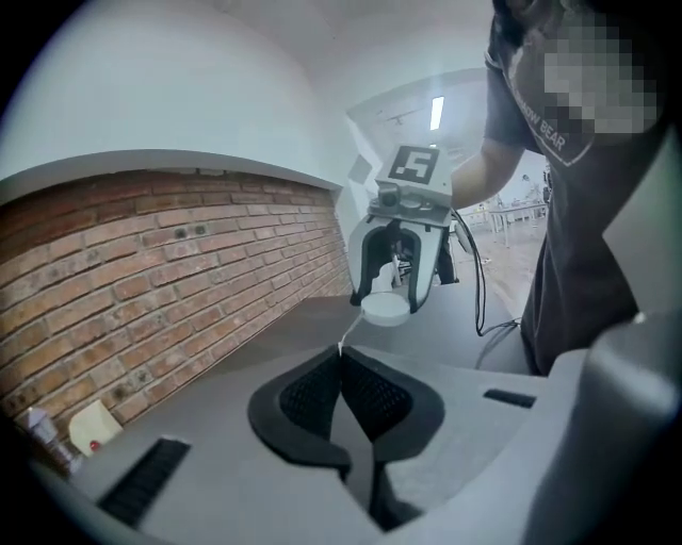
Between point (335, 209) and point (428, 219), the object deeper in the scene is point (335, 209).
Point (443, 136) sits 282.4 cm from the camera.
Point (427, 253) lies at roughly 15.5 cm from the camera.
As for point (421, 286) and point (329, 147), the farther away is point (329, 147).
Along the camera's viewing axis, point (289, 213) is 87.2 cm out.
